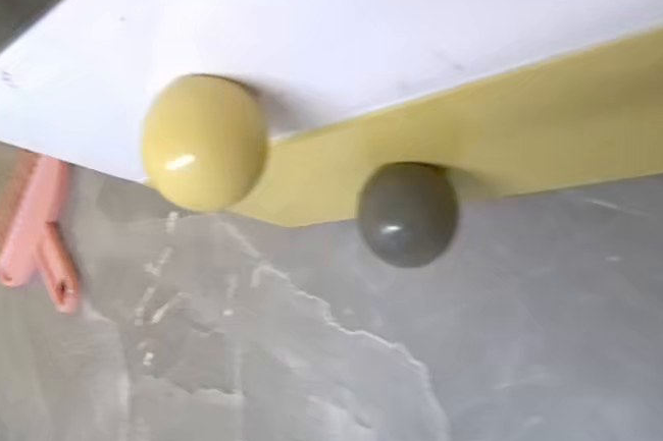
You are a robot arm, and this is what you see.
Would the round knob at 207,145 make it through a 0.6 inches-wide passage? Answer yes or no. no
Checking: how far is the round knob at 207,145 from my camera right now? 5.9 inches
